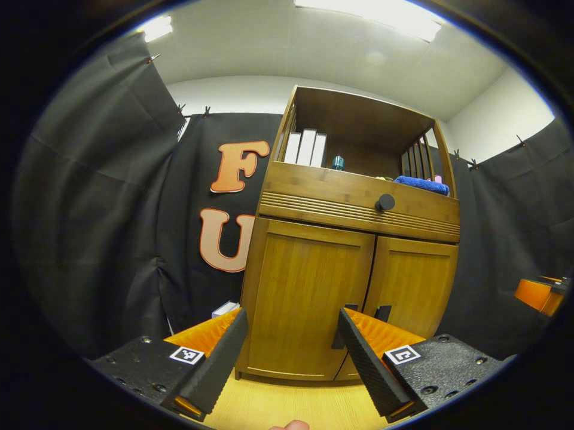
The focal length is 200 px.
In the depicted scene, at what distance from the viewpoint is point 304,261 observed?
41.2cm

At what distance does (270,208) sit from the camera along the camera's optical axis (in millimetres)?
438

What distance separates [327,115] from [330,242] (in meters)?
0.640

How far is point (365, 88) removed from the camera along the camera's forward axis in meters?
1.826

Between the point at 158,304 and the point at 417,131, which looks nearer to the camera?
the point at 417,131

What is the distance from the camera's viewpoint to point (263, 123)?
95.4cm

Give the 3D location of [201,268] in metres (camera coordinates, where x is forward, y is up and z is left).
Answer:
(0.836, -0.294, 0.423)

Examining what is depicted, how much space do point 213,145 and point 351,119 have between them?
72.9 centimetres

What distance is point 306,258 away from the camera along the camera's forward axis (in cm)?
41.3

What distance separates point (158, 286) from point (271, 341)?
2.383 feet

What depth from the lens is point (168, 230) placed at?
84.1cm

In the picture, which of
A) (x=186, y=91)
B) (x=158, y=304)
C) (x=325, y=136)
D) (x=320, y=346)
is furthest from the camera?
(x=186, y=91)

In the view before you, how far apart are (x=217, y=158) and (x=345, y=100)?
690 millimetres

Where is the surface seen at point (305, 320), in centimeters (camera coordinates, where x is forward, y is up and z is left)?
(38.3, -28.0, -4.0)

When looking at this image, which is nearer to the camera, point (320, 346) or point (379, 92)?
point (320, 346)

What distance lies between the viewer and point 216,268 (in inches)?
32.32

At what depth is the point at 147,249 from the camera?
0.742m

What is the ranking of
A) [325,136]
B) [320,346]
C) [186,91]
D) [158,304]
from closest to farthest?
[320,346] < [325,136] < [158,304] < [186,91]

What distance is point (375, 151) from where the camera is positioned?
33.78 inches

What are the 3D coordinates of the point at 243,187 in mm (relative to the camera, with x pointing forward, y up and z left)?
(851, 141, 199)

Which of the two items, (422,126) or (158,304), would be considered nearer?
(422,126)

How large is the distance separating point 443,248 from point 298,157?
50.0 cm

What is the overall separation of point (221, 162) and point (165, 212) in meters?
0.411
